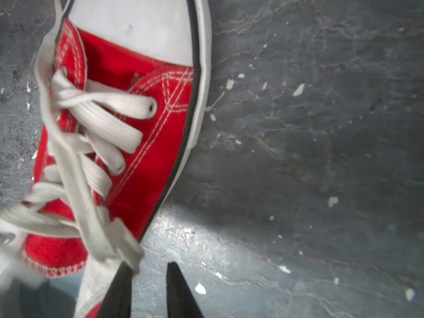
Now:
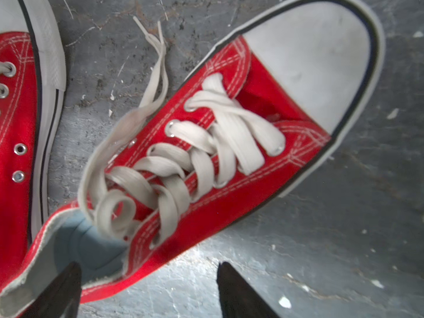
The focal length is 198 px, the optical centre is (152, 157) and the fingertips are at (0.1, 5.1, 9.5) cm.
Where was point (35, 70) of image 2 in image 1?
out of view
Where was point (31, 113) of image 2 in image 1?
out of view
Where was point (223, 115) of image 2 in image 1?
[77, 108]
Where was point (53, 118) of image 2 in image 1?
out of view
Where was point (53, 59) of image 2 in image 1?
out of view
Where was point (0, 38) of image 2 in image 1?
out of view
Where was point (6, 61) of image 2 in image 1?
out of view
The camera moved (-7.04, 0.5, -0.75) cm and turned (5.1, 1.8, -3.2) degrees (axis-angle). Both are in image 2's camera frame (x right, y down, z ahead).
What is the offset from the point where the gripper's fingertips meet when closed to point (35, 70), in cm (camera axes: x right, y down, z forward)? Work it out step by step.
Same point in image 1: out of view, so can't triangulate
Depth by eye ≈ 14.9 cm
Right of the camera ≈ -8.8 cm
Down from the camera ≈ -6.1 cm
Offset = (right, down, depth) - fingertips = (-8.8, -6.1, 14.9) - (0.1, 5.1, 9.5) = (-8.9, -11.2, 5.4) cm
Between the fingers? no
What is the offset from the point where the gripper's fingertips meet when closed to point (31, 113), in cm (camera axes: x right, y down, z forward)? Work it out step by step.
Same point in image 1: out of view, so can't triangulate
Depth by eye ≈ 15.1 cm
Right of the camera ≈ -9.2 cm
Down from the camera ≈ -3.1 cm
Offset = (right, down, depth) - fingertips = (-9.2, -3.1, 15.1) - (0.1, 5.1, 9.5) = (-9.3, -8.2, 5.6) cm
Between the fingers? no
